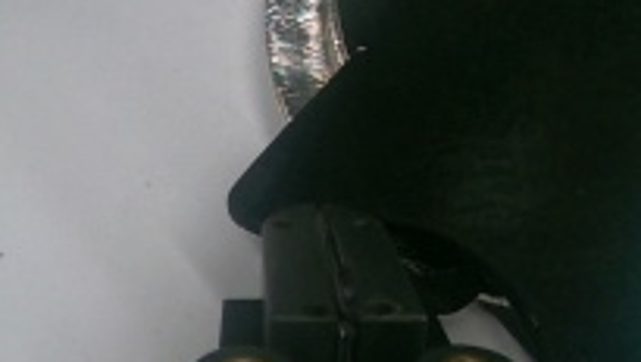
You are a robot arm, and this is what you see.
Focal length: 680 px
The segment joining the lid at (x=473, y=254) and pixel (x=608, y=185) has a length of 1.6 in.
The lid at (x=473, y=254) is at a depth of 3.9 in.
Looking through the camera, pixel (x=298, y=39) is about 5.7 in away.
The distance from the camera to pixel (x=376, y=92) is 4.5 in.
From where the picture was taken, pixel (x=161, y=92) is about 5.4 in away.
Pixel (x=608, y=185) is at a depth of 5.0 in.
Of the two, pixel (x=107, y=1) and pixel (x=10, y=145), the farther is pixel (x=107, y=1).
